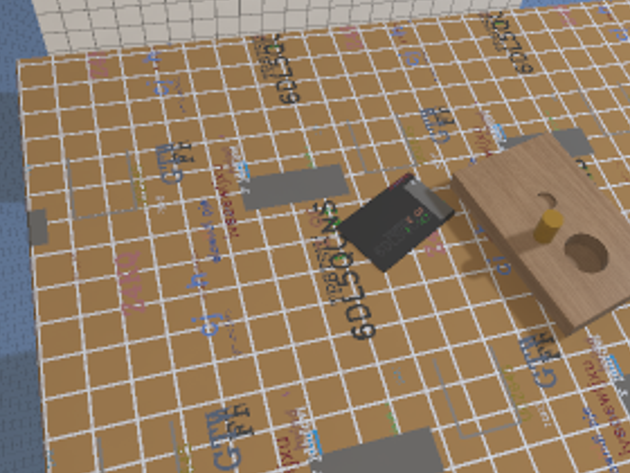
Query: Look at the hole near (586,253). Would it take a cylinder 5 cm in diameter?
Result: no
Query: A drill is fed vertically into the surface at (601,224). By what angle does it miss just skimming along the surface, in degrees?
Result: 89
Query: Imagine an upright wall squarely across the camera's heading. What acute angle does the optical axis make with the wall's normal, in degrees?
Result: 57
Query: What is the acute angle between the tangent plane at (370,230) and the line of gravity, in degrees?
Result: 90
